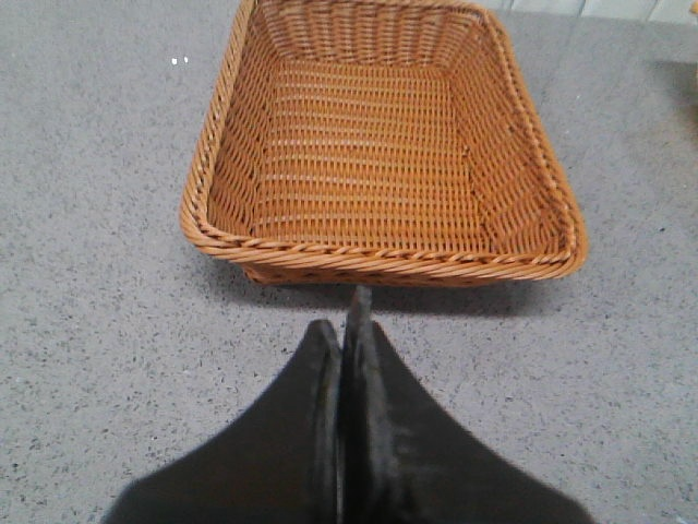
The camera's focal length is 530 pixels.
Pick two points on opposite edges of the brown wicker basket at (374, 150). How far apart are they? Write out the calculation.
True span ≈ 24.3 cm
Edge pixels: (199, 143), (548, 143)
Apparent span = 548 − 199 = 349 px
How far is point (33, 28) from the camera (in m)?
0.55
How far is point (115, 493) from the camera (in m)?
0.27
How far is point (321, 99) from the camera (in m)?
0.49
